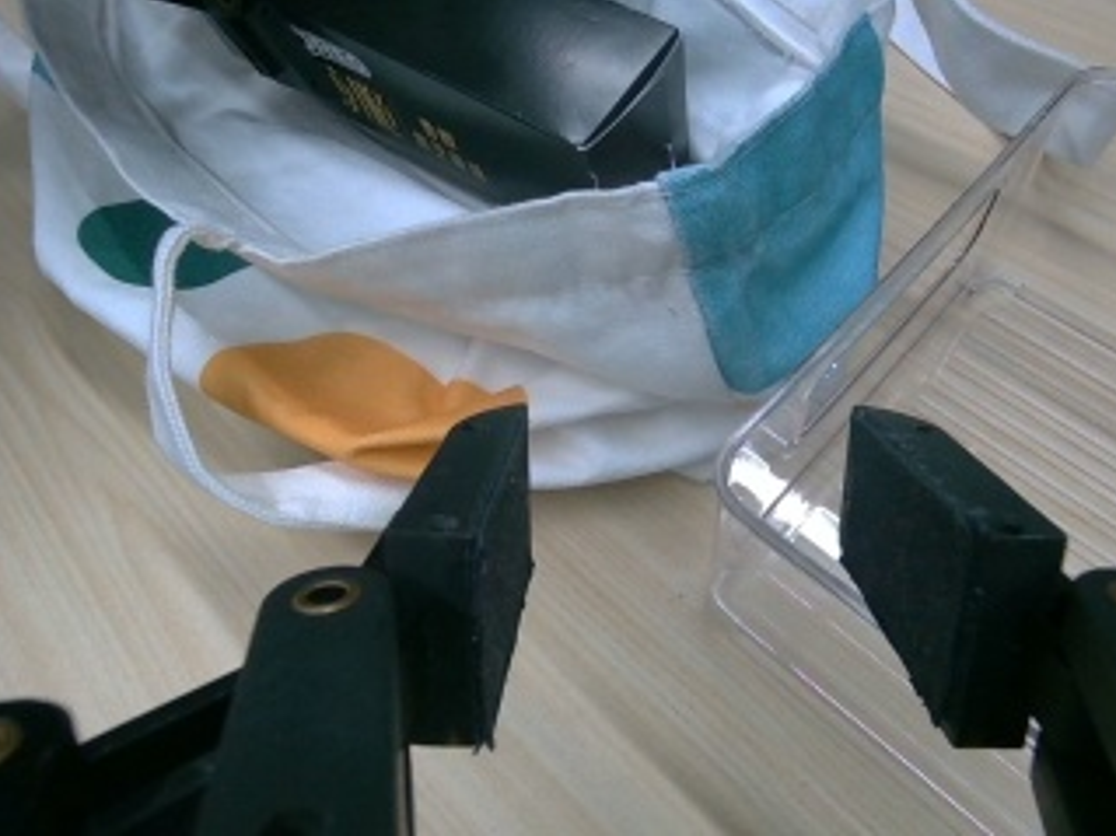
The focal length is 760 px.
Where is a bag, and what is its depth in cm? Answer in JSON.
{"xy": [519, 320], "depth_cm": 18.2}
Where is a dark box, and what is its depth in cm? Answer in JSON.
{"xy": [516, 89], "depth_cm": 21.7}
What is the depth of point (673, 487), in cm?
22.5
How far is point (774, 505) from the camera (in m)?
0.218
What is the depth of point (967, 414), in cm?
23.1
